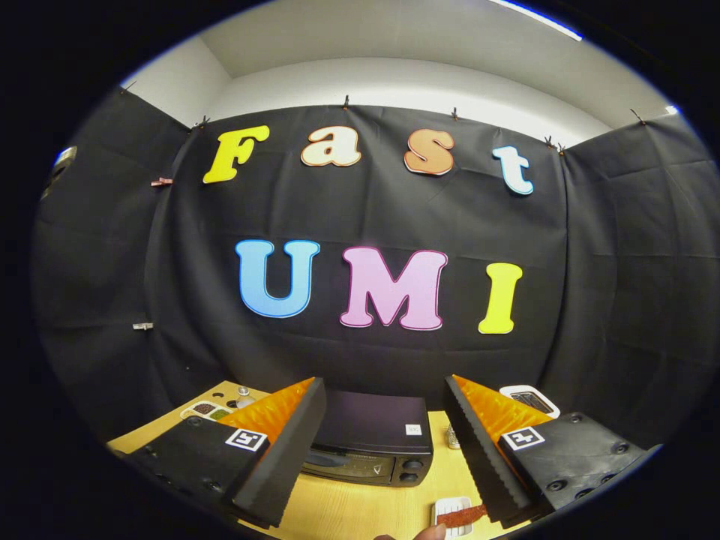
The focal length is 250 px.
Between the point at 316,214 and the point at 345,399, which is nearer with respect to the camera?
the point at 345,399

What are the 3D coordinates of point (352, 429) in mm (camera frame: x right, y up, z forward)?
(-24, -345, 372)

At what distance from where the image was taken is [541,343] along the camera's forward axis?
29.98 inches

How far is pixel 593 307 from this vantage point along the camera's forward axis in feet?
2.229

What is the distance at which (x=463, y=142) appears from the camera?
83.7cm

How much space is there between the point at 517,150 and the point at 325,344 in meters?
1.247

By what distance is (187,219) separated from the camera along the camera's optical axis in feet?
2.900

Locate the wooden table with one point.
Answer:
(362, 510)

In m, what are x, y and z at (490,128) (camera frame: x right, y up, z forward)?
(0.579, 0.770, 0.835)

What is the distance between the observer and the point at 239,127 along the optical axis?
911 mm

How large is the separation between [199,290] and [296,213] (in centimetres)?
54.5

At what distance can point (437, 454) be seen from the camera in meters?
0.429

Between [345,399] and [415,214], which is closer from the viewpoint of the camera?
[345,399]

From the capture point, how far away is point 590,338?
0.668m

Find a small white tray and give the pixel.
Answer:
(451, 504)

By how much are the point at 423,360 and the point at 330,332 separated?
0.346 m

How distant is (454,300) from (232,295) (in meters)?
0.825

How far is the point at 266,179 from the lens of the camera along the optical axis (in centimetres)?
87.6
